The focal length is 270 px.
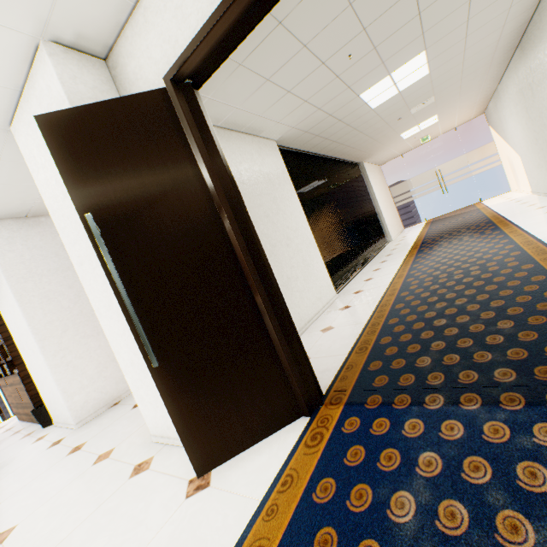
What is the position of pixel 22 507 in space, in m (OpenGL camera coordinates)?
(-2.12, -1.97, -2.31)

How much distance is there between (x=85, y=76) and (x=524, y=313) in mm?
3669

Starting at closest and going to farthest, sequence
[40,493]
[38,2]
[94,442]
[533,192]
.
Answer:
[38,2] → [40,493] → [94,442] → [533,192]

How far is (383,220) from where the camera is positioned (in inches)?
388

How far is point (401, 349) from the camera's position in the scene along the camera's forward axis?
7.63 feet

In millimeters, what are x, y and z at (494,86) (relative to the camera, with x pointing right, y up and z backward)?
(5721, 4836, -7082)

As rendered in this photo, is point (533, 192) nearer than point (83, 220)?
No

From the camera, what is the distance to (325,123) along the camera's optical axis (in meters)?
4.96

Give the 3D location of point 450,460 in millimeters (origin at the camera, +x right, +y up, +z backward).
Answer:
(795, -837, -1226)

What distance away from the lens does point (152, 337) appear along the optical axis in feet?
5.69

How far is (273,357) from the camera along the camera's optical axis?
193cm

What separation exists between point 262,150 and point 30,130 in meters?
2.95

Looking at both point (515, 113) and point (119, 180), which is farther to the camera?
point (515, 113)

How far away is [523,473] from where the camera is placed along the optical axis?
106 centimetres

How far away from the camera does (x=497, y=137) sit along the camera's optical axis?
917cm

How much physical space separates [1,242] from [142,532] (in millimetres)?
4018

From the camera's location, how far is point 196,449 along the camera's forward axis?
1775 millimetres

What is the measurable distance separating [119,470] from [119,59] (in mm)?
3210

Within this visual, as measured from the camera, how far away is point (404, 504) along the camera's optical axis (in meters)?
1.12

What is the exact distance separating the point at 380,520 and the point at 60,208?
9.54ft

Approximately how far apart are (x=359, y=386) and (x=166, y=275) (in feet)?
5.24

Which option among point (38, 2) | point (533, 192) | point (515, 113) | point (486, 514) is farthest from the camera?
point (533, 192)

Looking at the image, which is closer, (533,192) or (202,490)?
(202,490)
